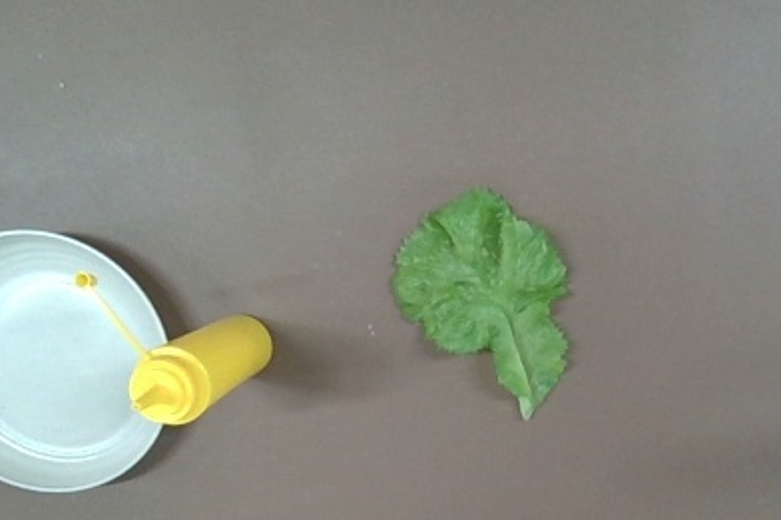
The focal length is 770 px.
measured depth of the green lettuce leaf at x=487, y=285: 56.0 cm
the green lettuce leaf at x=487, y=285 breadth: 14.2 cm
